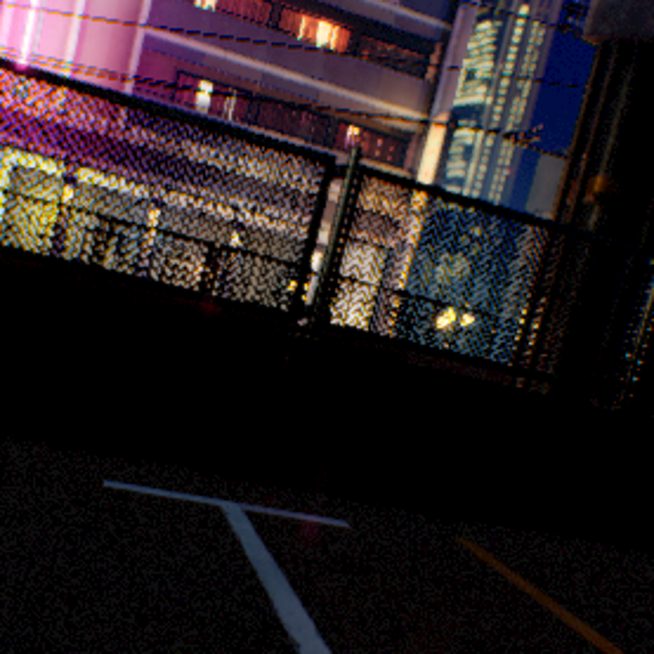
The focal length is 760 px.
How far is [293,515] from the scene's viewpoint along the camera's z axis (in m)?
4.16

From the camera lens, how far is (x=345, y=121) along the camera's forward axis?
28.1m

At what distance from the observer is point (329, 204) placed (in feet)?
88.5

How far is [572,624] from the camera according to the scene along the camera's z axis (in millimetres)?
3552

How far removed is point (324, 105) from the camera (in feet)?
86.7

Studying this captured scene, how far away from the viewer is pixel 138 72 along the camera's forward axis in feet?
84.1

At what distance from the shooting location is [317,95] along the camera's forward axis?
26305 millimetres

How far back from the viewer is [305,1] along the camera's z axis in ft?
89.5

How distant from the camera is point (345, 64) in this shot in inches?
1044
